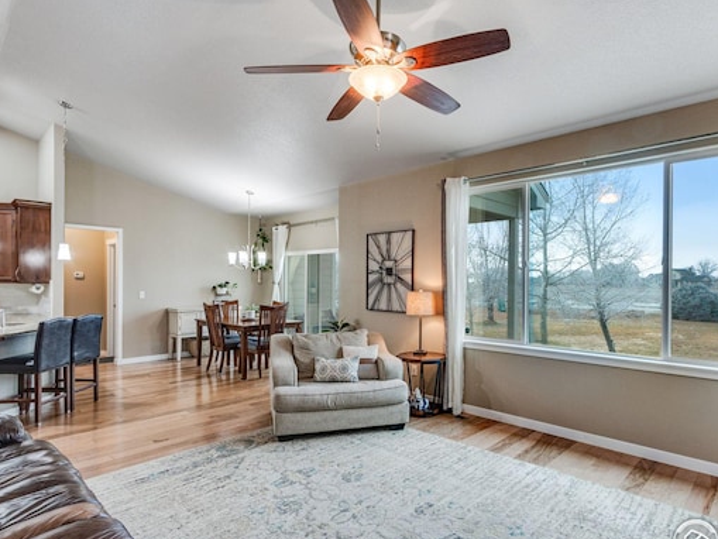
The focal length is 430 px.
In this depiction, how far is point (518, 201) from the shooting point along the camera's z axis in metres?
4.29

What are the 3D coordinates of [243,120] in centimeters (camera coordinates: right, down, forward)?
(-118, -154, 461)

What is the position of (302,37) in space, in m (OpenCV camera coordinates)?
(-0.40, -1.68, 3.18)

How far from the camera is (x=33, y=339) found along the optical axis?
5187mm

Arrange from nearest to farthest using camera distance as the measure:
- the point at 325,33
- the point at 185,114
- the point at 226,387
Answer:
the point at 325,33 < the point at 185,114 < the point at 226,387

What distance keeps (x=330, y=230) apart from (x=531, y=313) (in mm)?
4026

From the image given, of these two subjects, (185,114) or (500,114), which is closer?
(500,114)

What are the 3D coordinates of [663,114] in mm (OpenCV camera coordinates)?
(2388, -1209, 3195)

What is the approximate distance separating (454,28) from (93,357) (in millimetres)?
5165

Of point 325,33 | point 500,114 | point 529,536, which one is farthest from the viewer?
point 500,114

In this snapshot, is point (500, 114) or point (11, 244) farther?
point (11, 244)

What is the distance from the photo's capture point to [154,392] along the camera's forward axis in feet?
18.1

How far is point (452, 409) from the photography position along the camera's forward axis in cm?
449

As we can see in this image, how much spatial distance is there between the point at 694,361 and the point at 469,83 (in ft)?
9.03

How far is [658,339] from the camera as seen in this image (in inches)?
129

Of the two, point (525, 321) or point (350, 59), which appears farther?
point (525, 321)

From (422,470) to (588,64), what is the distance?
10.2 ft

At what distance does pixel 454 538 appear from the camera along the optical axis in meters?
2.32

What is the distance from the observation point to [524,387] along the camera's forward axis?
4035mm

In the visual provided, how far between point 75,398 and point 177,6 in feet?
14.9

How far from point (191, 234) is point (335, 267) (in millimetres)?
2770

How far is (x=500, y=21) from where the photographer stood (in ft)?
8.71

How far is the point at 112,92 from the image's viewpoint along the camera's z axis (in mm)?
4626
